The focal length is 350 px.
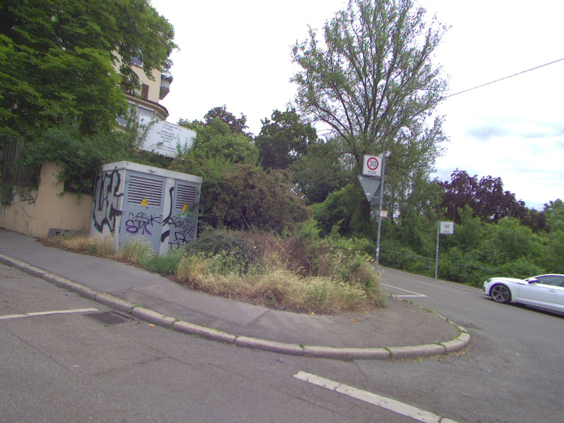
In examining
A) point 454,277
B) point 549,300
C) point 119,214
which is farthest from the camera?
point 454,277

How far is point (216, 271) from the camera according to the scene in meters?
7.18

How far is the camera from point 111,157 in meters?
11.0

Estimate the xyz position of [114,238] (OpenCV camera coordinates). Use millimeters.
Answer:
(-4527, 711, 9195)

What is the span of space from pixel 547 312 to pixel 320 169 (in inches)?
585

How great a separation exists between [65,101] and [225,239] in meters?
7.77

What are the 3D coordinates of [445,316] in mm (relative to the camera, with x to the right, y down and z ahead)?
(4099, 2537, 8839)

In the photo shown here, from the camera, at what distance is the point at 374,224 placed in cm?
2581

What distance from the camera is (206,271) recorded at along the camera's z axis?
7.07m

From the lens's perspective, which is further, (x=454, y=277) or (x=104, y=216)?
(x=454, y=277)

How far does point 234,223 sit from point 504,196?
33.5m

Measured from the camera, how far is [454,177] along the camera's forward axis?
41.5m

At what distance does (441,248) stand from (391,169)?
7179 millimetres

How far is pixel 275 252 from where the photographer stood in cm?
843

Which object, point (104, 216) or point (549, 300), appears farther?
point (549, 300)

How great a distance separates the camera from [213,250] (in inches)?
303

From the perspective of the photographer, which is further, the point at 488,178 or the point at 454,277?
the point at 488,178

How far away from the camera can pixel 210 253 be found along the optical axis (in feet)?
25.2

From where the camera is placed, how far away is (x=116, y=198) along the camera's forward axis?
30.7 feet

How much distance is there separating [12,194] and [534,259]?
21358 millimetres

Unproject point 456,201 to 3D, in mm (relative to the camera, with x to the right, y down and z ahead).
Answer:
(17245, -895, 35149)

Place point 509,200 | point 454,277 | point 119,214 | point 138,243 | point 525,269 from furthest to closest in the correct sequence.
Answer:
point 509,200
point 454,277
point 525,269
point 119,214
point 138,243

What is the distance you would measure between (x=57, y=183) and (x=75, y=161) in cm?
81
